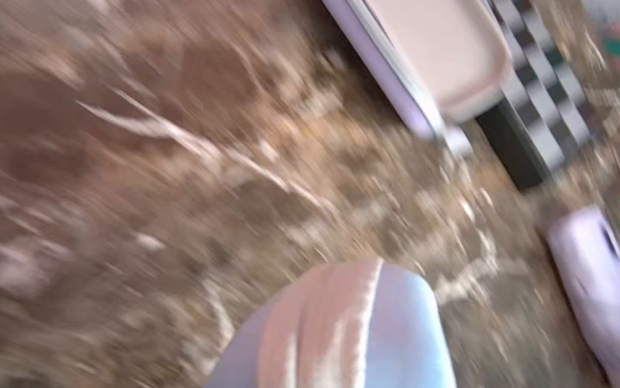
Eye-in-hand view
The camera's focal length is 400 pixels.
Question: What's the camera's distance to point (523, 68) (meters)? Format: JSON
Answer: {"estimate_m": 0.423}

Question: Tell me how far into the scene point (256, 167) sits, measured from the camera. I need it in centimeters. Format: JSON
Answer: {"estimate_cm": 29.2}

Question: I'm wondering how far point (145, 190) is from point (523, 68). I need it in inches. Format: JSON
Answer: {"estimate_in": 14.9}

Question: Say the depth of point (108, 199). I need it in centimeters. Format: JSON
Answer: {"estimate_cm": 24.4}

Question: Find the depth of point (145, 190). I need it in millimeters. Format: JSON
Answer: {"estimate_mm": 255}

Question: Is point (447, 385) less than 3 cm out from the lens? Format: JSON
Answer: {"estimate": false}

